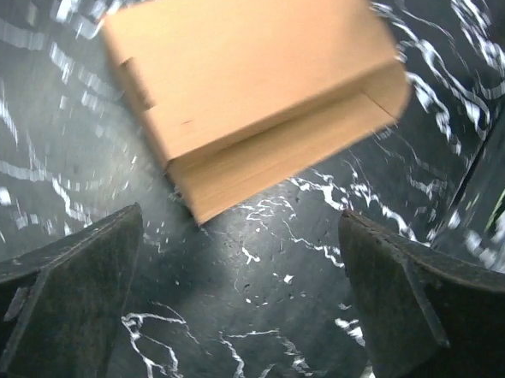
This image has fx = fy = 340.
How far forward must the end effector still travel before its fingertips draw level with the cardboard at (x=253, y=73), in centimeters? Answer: 9.6 centimeters.
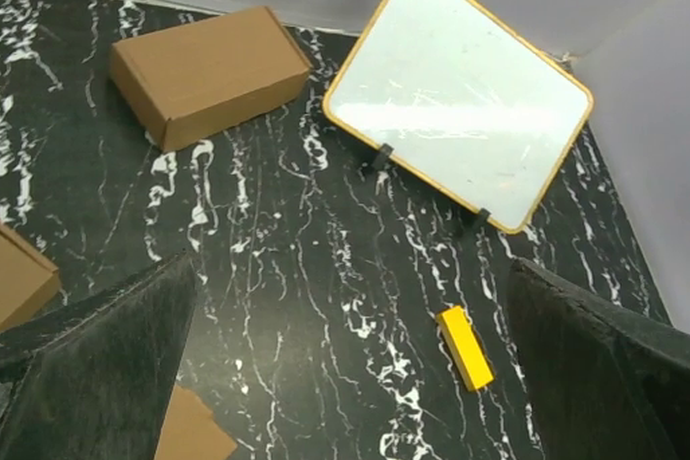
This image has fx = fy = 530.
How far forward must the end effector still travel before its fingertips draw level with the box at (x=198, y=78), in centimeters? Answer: 33.5 centimeters.
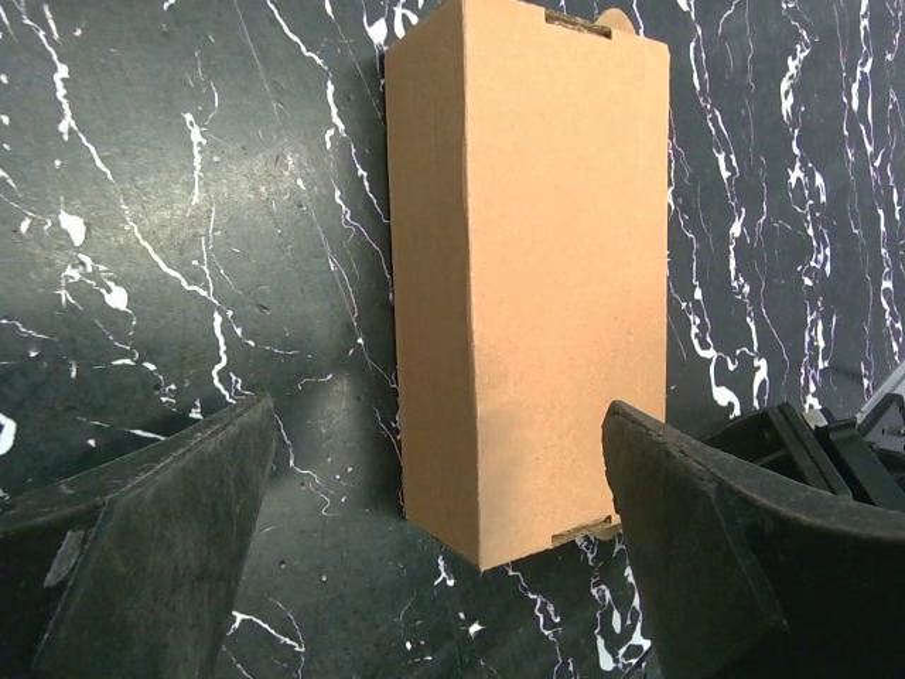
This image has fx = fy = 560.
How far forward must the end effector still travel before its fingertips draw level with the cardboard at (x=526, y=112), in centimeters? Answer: 8.7 centimeters.
